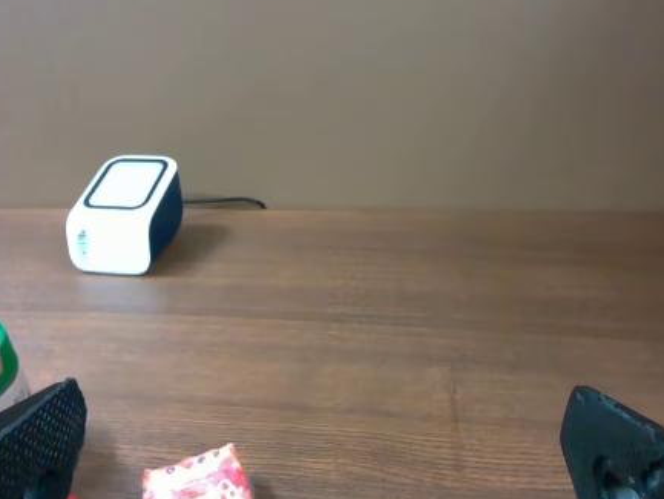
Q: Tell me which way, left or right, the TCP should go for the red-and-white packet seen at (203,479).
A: left
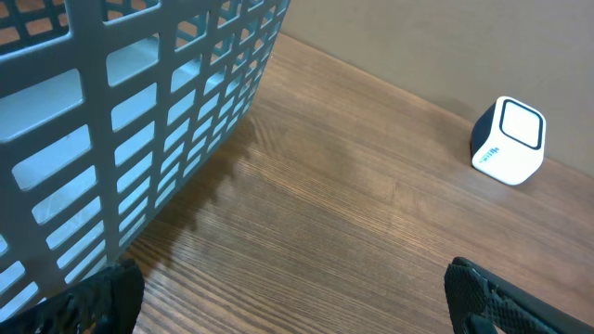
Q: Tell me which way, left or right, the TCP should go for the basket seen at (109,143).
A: left
